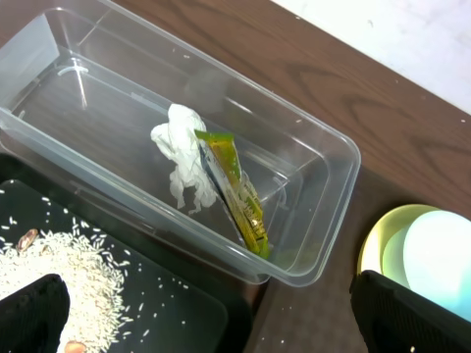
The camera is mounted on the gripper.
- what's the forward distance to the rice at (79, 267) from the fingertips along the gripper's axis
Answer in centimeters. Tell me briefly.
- 15 cm forward.
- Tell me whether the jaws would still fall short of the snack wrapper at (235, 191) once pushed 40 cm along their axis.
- nope
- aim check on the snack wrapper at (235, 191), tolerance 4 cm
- nope
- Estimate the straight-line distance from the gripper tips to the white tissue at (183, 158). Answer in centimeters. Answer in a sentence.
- It's 22 cm.
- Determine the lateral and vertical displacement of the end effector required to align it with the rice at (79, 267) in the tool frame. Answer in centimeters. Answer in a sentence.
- To center the rice at (79, 267) on the tool axis, the gripper moves 11 cm left and 13 cm down.
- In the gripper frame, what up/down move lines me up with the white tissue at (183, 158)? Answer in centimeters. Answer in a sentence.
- The TCP, moving up or down in the gripper's own frame to center on the white tissue at (183, 158), needs to go 5 cm down.
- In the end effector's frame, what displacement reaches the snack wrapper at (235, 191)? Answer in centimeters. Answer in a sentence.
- Go 3 cm right, 7 cm down and 19 cm forward.
